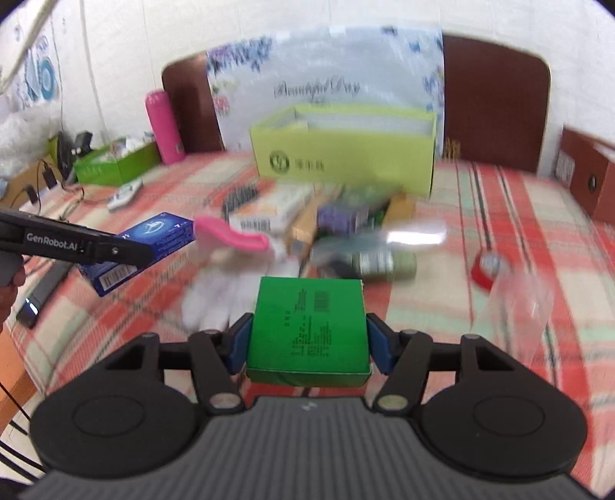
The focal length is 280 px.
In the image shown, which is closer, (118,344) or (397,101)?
(118,344)

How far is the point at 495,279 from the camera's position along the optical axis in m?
0.228

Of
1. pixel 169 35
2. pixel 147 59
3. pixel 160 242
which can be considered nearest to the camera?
pixel 160 242

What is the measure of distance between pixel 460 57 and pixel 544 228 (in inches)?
12.29

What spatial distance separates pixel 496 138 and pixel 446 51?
18.1 cm

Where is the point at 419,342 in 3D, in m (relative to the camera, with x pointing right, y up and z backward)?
(0.037, -0.031, -0.086)

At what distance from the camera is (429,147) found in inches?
12.59

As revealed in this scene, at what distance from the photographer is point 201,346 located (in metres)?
0.083

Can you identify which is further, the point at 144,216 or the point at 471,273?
the point at 144,216

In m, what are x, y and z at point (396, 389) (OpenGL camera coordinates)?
(0.022, -0.034, -0.062)

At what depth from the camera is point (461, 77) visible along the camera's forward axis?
0.376 metres

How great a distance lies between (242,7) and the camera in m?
0.425

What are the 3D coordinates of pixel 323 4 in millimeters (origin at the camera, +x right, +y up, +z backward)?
(30, 454, -388)

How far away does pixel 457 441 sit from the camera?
39 mm

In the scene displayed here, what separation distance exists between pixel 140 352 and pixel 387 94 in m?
0.522

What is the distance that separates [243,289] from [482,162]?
1.579ft

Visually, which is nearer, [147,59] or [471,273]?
[471,273]

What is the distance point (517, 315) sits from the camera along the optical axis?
21.0cm

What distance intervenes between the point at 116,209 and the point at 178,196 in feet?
0.479

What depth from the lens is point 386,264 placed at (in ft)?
0.831

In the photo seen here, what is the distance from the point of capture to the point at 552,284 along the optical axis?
22.7 cm

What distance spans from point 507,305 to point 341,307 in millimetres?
198

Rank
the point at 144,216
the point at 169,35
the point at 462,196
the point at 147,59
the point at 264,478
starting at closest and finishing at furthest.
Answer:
the point at 264,478 → the point at 462,196 → the point at 144,216 → the point at 169,35 → the point at 147,59
